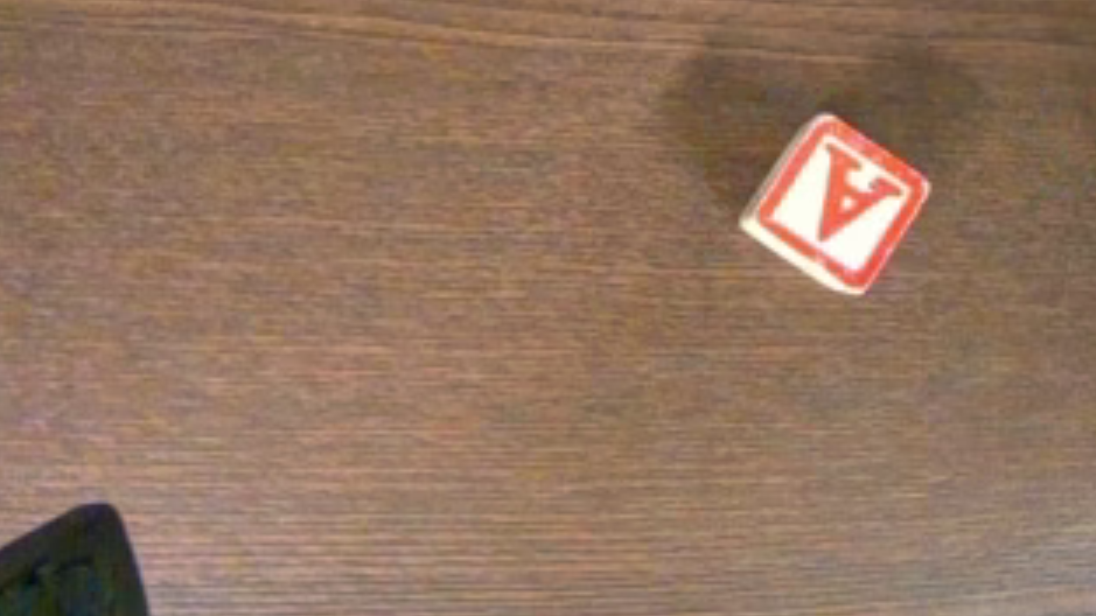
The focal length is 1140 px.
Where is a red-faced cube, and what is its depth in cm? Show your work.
Pixel: (831, 211)
Edge pixels: (776, 165), (895, 245)
Span in the image = √((895 - 776)² + (245 - 165)²) = 143 px
Actual span ≈ 3.1 cm
Distance from the camera = focal length × actual span / span in the image = 1140 × 3.1 / 143 = 24.7 cm
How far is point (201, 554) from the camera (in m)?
0.27
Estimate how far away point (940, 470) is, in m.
0.28
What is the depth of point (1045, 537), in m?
0.28
